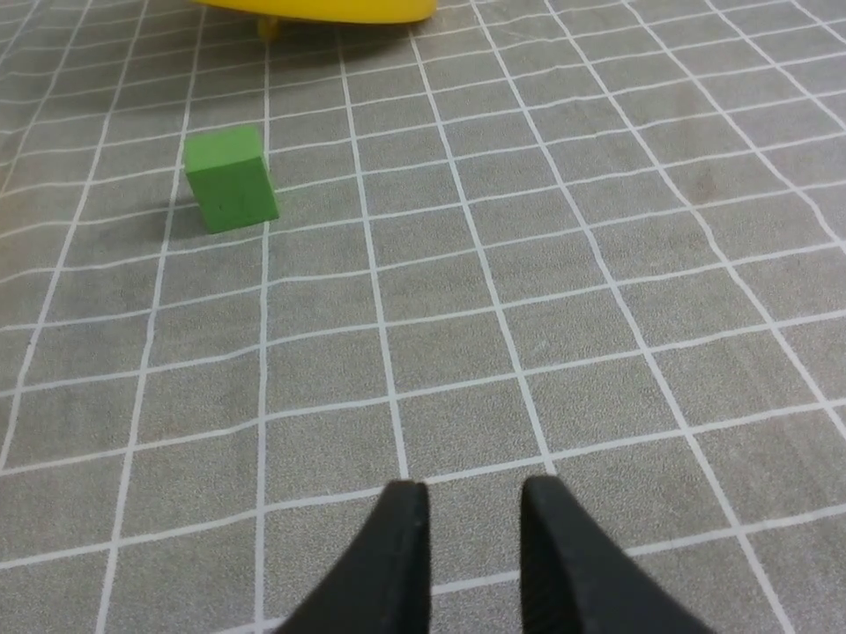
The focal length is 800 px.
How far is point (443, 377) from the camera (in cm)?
30.4
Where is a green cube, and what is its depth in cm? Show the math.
Pixel: (228, 177)
Edge pixels: (217, 131), (240, 227)
Apparent span = sqrt((240 - 217)**2 + (227 - 131)**2) = 99 px
Actual span ~ 4.9 cm
Depth = focal length * actual span / apparent span = 800 * 4.9 / 99 = 39.6 cm
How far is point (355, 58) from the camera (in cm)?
53.2
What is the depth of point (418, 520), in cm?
10.2
